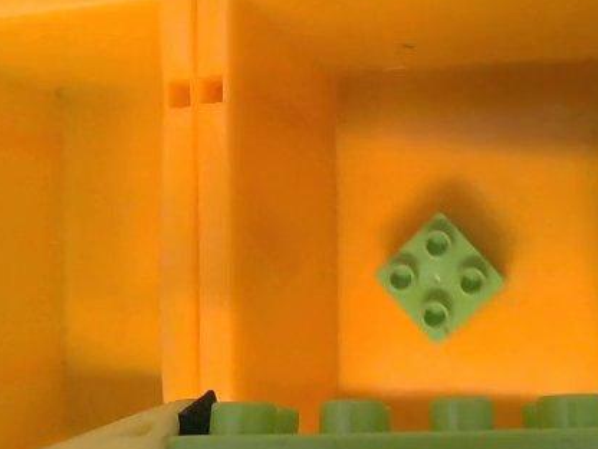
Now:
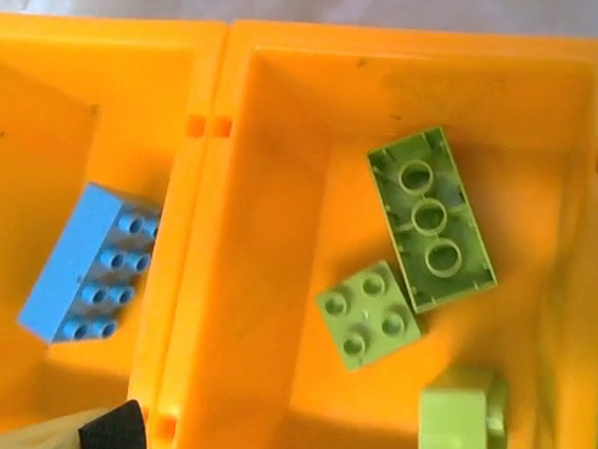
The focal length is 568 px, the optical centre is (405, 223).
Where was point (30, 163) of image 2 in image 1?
[1, 165]
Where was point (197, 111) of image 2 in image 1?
[178, 76]
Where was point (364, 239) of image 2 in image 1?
[390, 192]
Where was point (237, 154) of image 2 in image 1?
[236, 120]
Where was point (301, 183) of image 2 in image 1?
[311, 140]
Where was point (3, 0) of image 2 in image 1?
out of view
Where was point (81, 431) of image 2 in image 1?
on the gripper
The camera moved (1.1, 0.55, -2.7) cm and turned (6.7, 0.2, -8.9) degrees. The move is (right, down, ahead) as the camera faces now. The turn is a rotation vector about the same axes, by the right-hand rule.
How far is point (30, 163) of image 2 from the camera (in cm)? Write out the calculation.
Same point in image 1: (1, 165)
Lens distortion: small
Without the rotation = (1, 165) rotated by (-6.7, -0.2, 8.9) degrees = (11, 170)
Parallax in x = 11 − 30 = -19 px
Pixels from centre = 11 − 405 = -394 px
Depth = (focal length × move right − pixels from centre × move ahead) / parallax = (568 × 1.1 − (-394) × (-2.7)) / (-19) = (624.8 − 1063.8) / (-19) = -439 / (-19) = 23.1 cm
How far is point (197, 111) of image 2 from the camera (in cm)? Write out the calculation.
Same point in image 1: (178, 76)
Lens distortion: small
Without the rotation = (178, 76) rotated by (-6.7, -0.2, 8.9) degrees = (201, 112)
Parallax in x = 201 − 197 = 4 px, too small to triangulate
Estimated depth ≈ 17.3 cm
